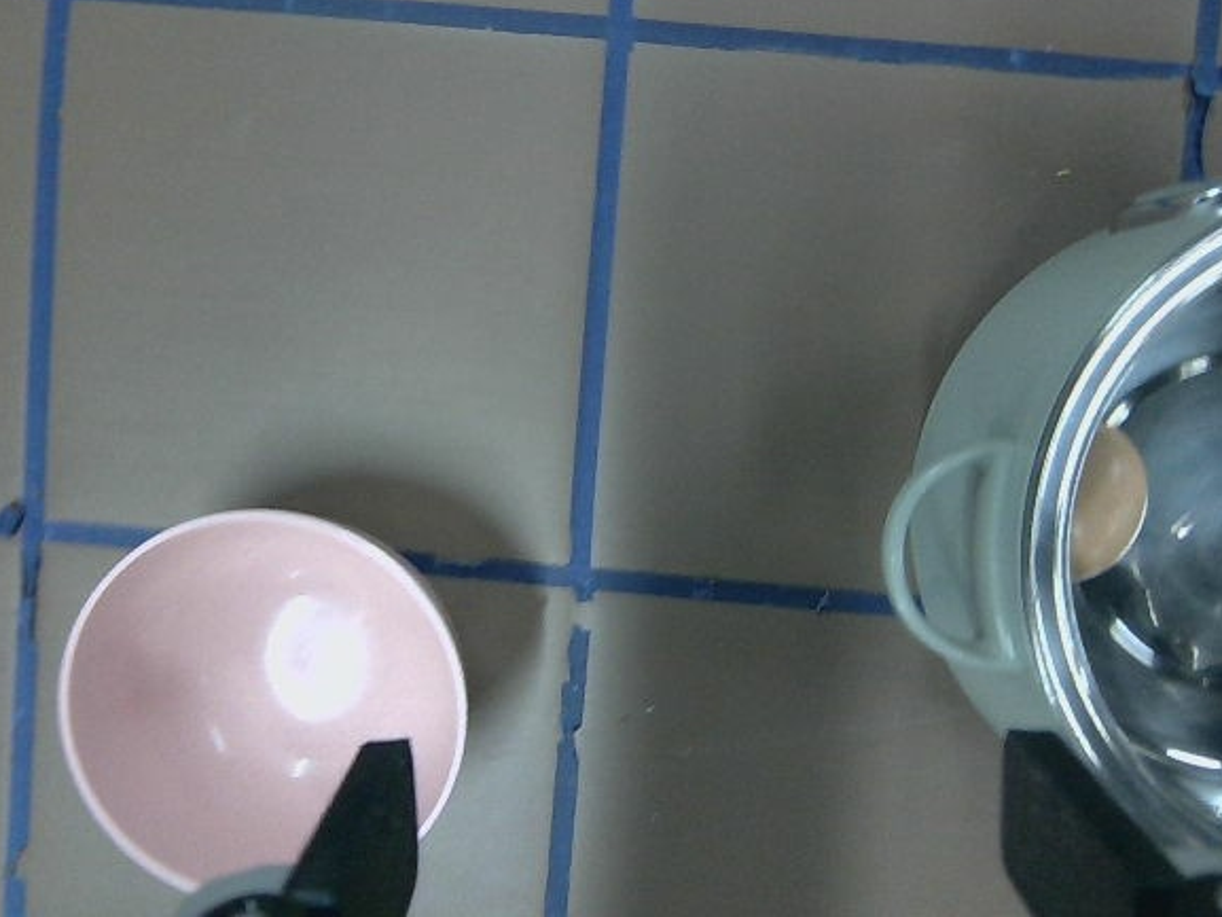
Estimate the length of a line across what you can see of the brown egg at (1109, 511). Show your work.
Real span ≈ 5.3 cm
Opposite edges: (1099, 572), (1123, 432)
Span in pixels = √((1123 - 1099)² + (572 - 432)²) = 142 px
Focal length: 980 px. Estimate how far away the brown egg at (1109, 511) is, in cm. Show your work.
Distance from the camera = focal length · real span / span in pixels = 980 · 5.3 / 142 = 36.6 cm
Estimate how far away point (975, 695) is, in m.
0.34
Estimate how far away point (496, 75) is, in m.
0.43
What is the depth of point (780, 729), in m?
0.45
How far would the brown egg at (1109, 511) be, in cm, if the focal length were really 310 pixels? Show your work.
Distance from the camera = focal length · real span / span in pixels = 310 · 5.3 / 142 = 11.6 cm
